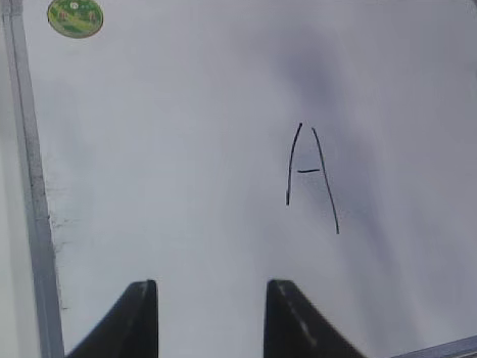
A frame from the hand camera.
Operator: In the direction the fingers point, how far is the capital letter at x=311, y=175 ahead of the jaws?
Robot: 381 mm
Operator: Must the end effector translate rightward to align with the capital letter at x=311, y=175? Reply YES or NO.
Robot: YES
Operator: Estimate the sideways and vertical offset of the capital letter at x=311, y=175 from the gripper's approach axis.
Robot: right by 104 mm and down by 99 mm
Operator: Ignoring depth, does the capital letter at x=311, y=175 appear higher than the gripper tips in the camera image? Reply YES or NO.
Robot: YES
